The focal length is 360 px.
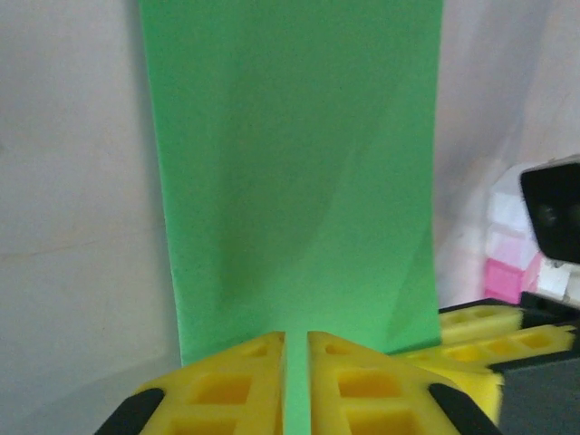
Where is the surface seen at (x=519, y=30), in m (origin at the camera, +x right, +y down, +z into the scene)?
(0.118, -0.096, 0.182)

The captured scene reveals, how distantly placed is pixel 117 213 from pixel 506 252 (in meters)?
0.230

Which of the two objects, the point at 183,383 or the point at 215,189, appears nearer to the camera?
the point at 183,383

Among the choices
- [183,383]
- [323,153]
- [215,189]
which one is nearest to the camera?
[183,383]

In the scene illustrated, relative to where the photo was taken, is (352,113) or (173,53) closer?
(173,53)

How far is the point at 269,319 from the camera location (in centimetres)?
10.8

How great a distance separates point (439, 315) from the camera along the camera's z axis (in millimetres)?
158

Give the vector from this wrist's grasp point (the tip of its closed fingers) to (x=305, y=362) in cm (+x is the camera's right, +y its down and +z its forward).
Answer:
(0.4, 1.6, 3.0)

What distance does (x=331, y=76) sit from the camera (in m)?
0.101

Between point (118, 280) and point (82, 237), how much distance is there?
0.48 inches

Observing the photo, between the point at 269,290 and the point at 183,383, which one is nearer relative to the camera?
the point at 183,383

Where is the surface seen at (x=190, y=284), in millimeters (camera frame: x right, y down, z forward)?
(-25, 17, 88)

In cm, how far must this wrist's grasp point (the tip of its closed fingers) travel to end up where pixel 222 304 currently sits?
2.3

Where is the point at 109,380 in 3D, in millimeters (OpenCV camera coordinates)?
(-41, 37, 80)

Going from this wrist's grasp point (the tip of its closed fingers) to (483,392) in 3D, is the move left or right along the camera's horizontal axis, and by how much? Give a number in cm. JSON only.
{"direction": "right", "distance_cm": 5.4}

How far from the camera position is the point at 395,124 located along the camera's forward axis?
0.125m

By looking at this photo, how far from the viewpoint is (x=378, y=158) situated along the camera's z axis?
12.3 cm

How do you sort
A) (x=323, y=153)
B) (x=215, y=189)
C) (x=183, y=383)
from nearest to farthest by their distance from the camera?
(x=183, y=383), (x=215, y=189), (x=323, y=153)

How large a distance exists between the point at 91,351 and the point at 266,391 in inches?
1.60

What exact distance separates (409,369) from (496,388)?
5.2cm

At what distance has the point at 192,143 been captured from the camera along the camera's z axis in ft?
0.260

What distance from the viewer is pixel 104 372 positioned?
0.079m

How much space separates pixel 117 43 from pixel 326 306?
9.7cm

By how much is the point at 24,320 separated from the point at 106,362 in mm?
20

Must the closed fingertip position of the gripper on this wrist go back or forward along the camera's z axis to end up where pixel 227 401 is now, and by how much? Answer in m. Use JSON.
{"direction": "back", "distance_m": 0.021}

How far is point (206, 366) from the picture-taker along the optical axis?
72 millimetres

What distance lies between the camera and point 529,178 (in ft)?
0.506
